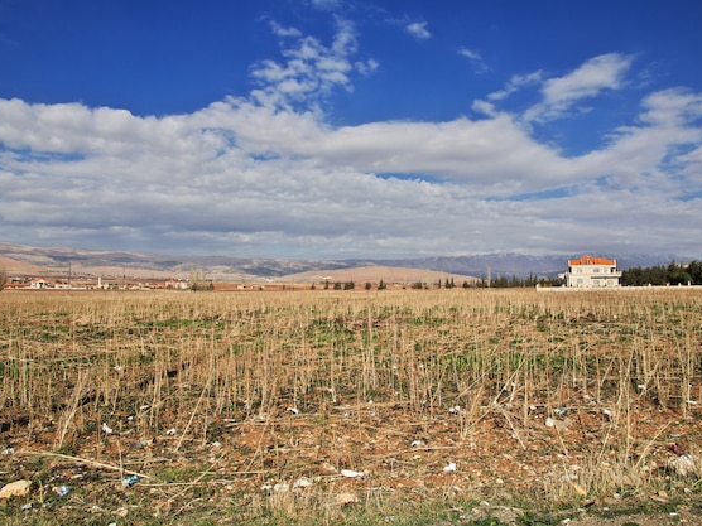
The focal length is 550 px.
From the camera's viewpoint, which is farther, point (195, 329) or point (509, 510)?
point (195, 329)

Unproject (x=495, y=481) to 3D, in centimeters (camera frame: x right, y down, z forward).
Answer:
(144, 217, 545)

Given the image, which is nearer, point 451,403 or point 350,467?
point 350,467

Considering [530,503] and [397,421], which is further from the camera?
[397,421]

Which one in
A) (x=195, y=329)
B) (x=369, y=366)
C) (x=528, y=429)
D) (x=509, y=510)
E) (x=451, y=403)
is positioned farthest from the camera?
(x=195, y=329)

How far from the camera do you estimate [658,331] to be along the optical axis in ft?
51.0

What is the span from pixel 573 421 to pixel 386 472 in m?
3.04

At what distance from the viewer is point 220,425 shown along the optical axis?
7.41 meters

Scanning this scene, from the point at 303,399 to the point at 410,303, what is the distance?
19.7 m

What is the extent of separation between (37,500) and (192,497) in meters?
1.42

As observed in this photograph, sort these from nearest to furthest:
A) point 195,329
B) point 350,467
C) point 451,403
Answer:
point 350,467 < point 451,403 < point 195,329

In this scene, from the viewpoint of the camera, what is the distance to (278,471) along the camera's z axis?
5.73 m

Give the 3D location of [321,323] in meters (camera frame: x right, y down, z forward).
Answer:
(-1.09, 2.24, 20.05)

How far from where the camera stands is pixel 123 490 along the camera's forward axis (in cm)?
529

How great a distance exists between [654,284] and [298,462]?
7223 centimetres

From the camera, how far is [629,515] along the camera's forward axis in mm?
4497

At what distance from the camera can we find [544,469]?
5.72m

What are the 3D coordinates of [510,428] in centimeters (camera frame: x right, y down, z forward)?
(204, 212, 701)

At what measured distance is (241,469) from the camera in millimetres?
5836

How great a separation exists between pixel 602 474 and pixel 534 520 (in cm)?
120

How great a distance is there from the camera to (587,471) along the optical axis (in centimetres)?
553

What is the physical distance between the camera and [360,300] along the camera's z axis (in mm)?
32818

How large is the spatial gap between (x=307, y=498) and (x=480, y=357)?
770cm
